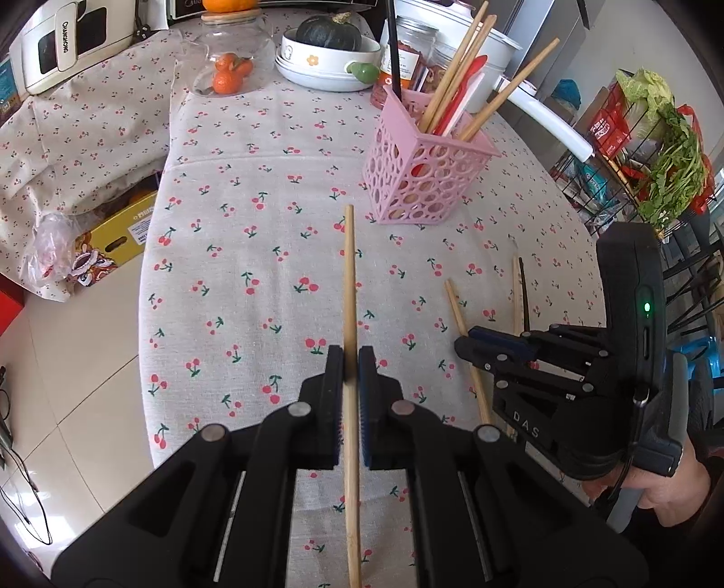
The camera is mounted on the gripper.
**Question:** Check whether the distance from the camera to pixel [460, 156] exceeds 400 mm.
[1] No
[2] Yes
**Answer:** [1] No

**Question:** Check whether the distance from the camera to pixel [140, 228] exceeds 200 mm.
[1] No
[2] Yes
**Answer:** [2] Yes

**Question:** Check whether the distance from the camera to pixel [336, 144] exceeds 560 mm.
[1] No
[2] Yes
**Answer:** [1] No

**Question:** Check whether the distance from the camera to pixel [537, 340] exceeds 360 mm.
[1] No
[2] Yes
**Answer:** [1] No

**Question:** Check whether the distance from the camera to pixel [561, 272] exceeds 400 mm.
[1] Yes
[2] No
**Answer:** [2] No

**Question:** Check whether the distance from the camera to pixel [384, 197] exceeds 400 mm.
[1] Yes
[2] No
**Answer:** [2] No

